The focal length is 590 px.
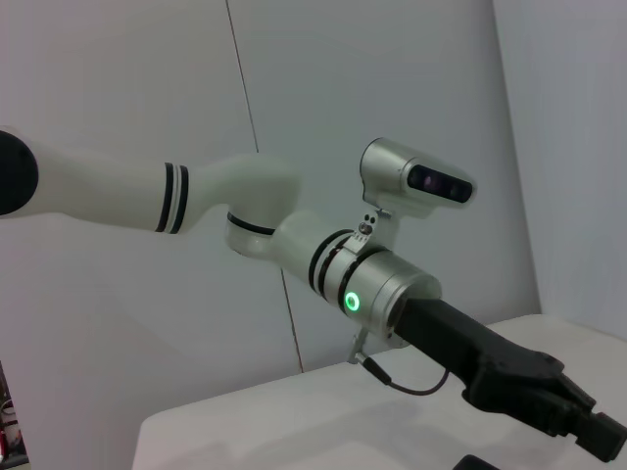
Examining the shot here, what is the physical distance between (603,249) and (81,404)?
70.6 cm

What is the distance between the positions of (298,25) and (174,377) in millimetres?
509

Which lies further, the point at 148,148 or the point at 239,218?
the point at 148,148

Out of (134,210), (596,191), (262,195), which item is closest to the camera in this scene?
(134,210)

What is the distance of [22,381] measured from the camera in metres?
0.800

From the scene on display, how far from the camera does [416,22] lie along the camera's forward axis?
82.0 centimetres

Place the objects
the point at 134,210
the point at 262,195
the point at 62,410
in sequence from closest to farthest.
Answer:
1. the point at 134,210
2. the point at 262,195
3. the point at 62,410

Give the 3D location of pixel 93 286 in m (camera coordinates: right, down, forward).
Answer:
(-0.302, 0.067, 0.798)

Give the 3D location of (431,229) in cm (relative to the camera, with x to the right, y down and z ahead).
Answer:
(16.1, -1.0, 85.8)

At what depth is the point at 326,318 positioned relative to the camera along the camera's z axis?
0.851 meters

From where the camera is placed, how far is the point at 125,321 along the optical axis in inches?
31.87

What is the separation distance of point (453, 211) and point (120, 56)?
0.497m

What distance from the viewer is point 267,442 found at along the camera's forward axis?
65.8 centimetres

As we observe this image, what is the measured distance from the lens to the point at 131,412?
0.826 metres

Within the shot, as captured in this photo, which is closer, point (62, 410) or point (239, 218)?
point (239, 218)

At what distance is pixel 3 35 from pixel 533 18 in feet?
2.168

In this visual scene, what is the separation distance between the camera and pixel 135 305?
80.9 cm

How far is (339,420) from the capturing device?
26.57 inches

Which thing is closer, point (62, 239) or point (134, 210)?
point (134, 210)

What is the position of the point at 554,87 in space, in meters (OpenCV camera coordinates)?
(0.288, -0.183, 0.737)

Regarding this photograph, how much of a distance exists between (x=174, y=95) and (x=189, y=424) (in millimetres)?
424

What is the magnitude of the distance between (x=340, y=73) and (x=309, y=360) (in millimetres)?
406

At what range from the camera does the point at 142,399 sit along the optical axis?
32.50 inches
